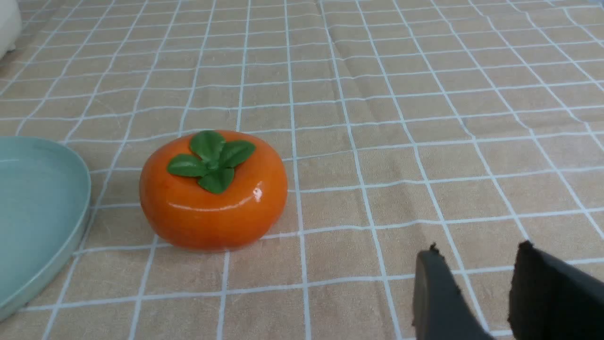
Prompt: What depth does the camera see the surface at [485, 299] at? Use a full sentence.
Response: The surface at [485, 299] is at a depth of 24.5 centimeters.

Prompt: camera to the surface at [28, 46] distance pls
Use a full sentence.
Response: The surface at [28, 46] sits 52.1 centimeters from the camera.

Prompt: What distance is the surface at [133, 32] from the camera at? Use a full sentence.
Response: Along the camera's viewing axis, the surface at [133, 32] is 53.7 centimeters out.

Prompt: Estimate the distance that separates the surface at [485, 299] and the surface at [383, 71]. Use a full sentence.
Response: The distance of the surface at [485, 299] from the surface at [383, 71] is about 26.6 centimeters.

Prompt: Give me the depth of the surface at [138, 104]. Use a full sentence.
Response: The camera sees the surface at [138, 104] at a depth of 41.1 centimeters.

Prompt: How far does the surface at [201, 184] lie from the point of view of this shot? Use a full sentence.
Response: The camera sees the surface at [201, 184] at a depth of 24.4 centimeters.

